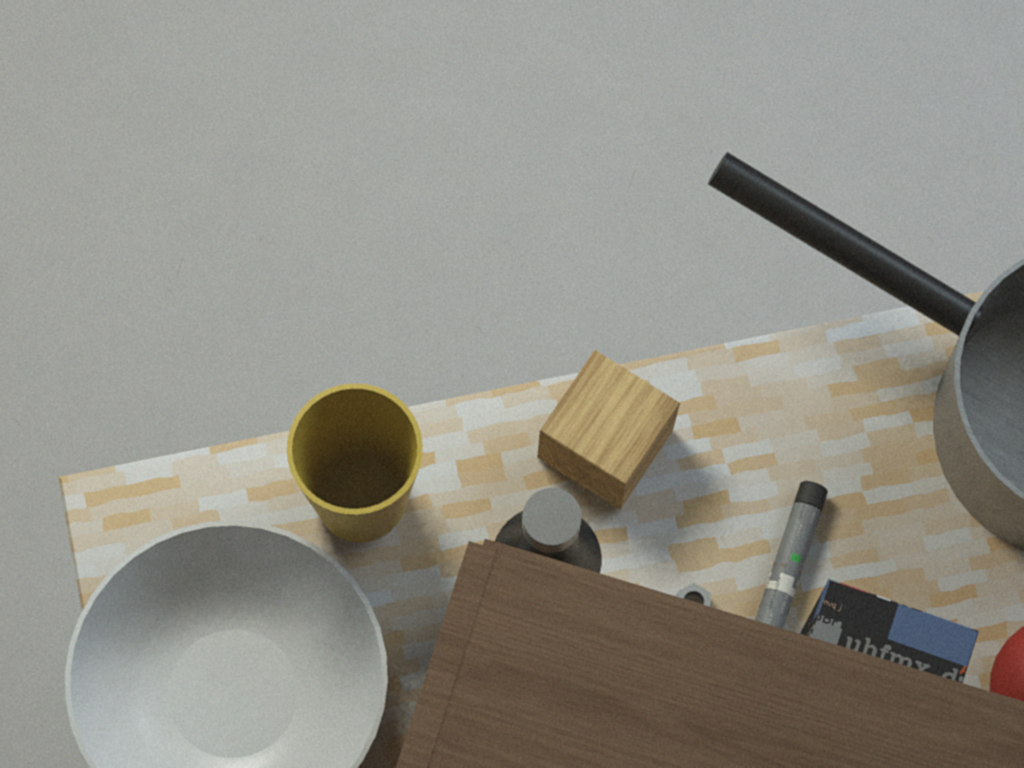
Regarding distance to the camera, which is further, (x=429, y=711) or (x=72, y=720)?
(x=72, y=720)

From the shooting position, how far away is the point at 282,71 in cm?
245.7

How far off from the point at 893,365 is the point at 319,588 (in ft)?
1.222

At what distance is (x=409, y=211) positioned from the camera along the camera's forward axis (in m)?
2.422

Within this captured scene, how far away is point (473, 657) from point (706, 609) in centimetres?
11.4

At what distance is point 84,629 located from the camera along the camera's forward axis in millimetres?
1644

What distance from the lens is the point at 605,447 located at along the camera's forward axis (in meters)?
1.671

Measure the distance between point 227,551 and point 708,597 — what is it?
0.922 ft

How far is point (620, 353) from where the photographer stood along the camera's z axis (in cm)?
238.9

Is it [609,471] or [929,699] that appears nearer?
[929,699]

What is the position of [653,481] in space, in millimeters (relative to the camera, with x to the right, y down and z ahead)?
(84, 58, 1727)

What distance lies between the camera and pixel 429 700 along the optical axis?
1372 mm

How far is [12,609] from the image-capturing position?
2317mm

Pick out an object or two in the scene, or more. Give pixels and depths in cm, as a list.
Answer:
- block [607, 429]: 167.4 cm
- cup [356, 459]: 172.3 cm

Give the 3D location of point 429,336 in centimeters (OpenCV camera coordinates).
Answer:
(-6.8, -3.9, 239.0)

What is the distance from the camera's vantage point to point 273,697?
66.16 inches

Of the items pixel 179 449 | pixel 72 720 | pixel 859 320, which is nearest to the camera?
pixel 72 720

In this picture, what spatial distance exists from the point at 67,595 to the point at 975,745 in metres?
1.110
